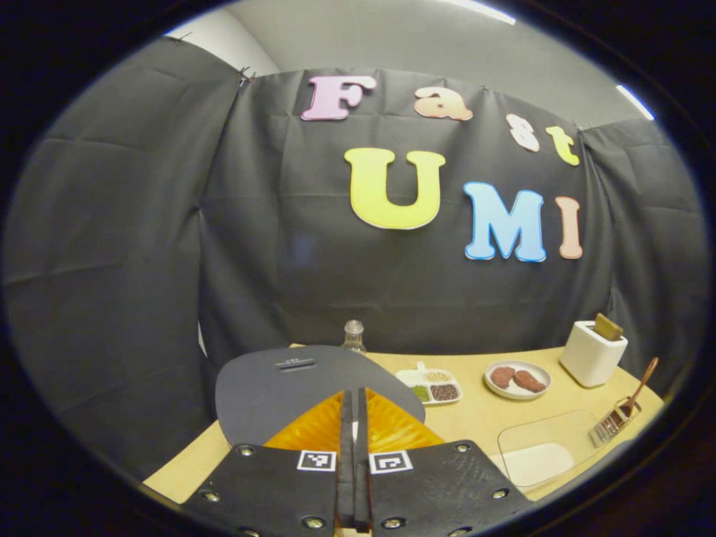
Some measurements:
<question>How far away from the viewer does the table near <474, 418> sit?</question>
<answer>36.7 cm</answer>
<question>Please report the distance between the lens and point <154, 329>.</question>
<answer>53.0 cm</answer>
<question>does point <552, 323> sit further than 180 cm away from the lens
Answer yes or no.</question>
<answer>no</answer>
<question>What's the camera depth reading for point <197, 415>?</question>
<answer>60.6 cm</answer>
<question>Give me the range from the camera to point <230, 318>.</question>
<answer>77.9 cm</answer>
